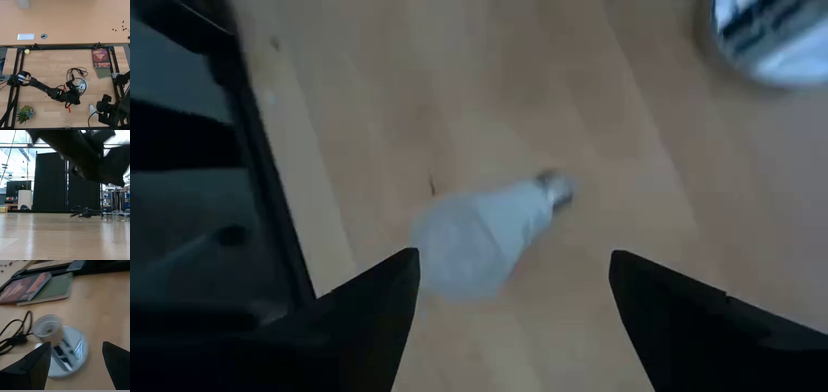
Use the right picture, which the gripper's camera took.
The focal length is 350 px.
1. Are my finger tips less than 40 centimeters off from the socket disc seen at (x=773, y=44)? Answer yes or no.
yes
